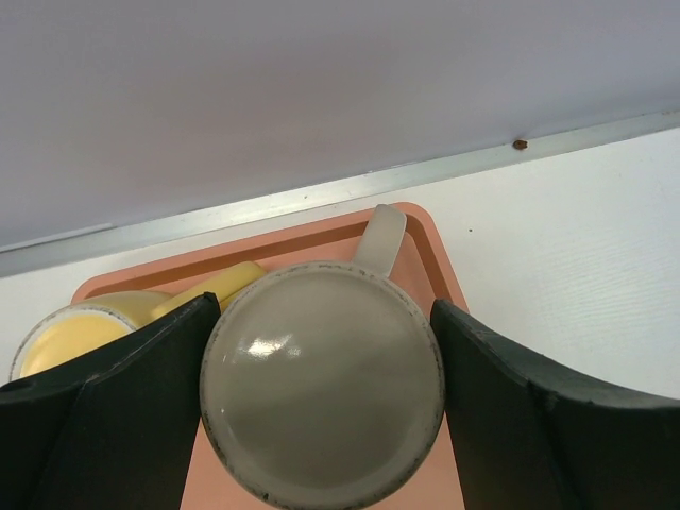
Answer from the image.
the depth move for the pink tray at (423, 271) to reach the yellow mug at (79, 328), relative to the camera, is closer
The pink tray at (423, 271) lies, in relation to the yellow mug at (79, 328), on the right side of it in the image.
